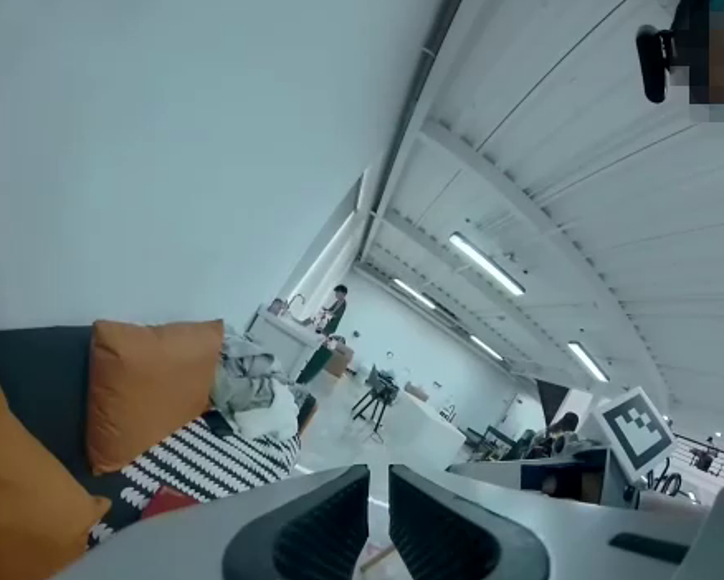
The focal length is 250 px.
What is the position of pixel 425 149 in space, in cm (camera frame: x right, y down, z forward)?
(62.1, -146.6, 246.2)

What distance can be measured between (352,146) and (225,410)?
5.503 feet

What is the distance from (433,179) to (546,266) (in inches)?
66.86

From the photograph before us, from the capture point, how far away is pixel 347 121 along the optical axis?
4.272ft

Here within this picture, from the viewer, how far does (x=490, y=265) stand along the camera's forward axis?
2.821m

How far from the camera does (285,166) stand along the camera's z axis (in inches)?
41.27

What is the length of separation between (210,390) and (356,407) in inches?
113.34

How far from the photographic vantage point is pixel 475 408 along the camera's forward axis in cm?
411.1

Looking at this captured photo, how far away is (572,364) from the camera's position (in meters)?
3.760

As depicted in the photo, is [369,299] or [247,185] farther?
[369,299]

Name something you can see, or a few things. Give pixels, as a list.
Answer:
- book (166, 501)

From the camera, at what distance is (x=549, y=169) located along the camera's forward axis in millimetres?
1729

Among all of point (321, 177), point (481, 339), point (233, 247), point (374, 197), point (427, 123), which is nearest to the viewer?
point (233, 247)

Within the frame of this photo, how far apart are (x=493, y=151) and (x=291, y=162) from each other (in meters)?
1.821

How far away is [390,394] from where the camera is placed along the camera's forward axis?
300.7 centimetres

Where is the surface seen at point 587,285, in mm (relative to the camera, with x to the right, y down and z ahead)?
(2325, -168, 2071)

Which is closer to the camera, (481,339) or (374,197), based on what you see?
(374,197)

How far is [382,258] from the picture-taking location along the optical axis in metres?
4.716
